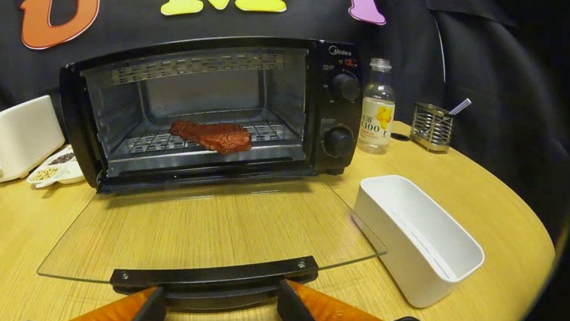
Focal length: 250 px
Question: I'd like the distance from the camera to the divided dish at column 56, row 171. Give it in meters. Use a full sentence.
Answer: The distance from the camera to the divided dish at column 56, row 171 is 0.27 meters.

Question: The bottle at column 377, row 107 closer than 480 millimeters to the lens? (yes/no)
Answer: yes

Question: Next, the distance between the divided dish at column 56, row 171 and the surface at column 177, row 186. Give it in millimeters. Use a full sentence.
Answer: The divided dish at column 56, row 171 and the surface at column 177, row 186 sit about 256 millimeters from each other.

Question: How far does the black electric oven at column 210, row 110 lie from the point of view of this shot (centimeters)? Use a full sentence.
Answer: The black electric oven at column 210, row 110 sits 43 centimeters from the camera.

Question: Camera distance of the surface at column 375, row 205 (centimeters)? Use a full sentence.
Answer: The distance between the lens and the surface at column 375, row 205 is 20 centimeters.

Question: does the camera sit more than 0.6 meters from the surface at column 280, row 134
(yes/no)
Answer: no

